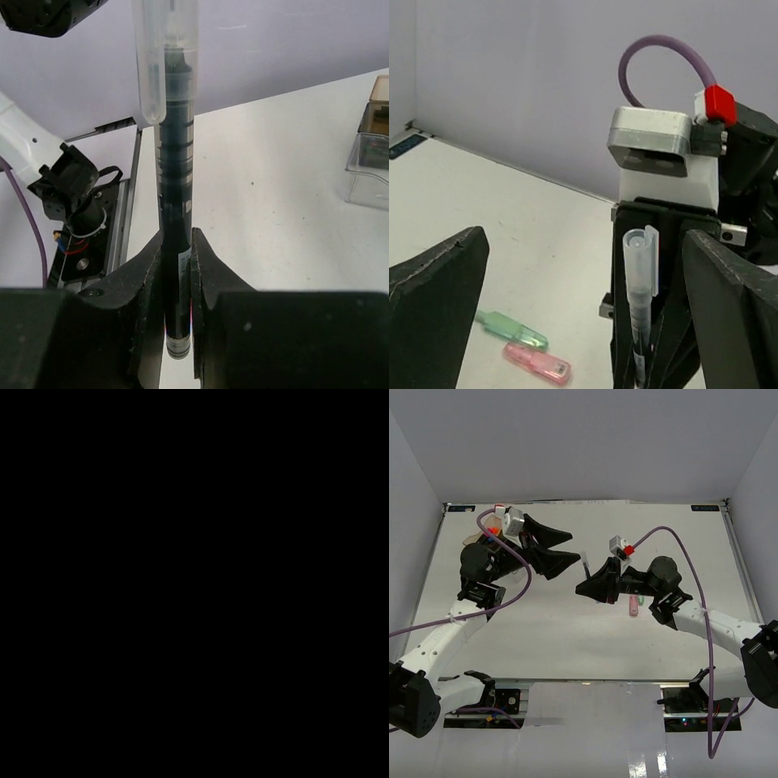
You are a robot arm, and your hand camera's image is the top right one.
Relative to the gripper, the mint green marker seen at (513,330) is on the left.
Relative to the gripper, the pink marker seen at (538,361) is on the left.
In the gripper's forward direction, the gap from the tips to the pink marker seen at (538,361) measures 7.6 cm.
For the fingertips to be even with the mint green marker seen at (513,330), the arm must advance 11.5 cm.
